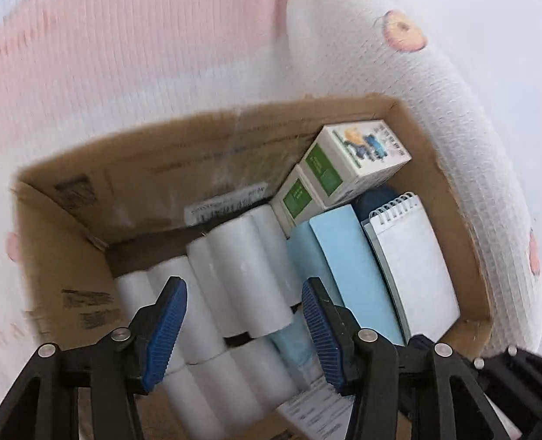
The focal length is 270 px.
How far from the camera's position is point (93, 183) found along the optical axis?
0.154 metres

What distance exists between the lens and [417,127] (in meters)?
0.237

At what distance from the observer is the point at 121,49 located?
0.280 meters

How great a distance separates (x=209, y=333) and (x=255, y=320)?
2.03 inches

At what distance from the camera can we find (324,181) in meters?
0.245

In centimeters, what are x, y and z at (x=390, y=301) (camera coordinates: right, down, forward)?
(11.2, 7.5, 22.5)

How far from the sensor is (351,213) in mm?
249

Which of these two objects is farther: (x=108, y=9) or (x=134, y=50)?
(x=134, y=50)

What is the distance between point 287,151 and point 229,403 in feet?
0.853

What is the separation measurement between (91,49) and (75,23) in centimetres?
5.0

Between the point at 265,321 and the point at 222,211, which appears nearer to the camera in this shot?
the point at 265,321

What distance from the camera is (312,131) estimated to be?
0.750 feet

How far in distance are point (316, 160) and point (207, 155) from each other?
0.103 m

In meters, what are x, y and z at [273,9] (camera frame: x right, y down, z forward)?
(0.010, -0.312, 0.309)

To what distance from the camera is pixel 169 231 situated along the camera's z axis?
0.290 m

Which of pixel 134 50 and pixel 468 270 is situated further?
pixel 134 50

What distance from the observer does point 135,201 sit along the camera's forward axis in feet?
0.667
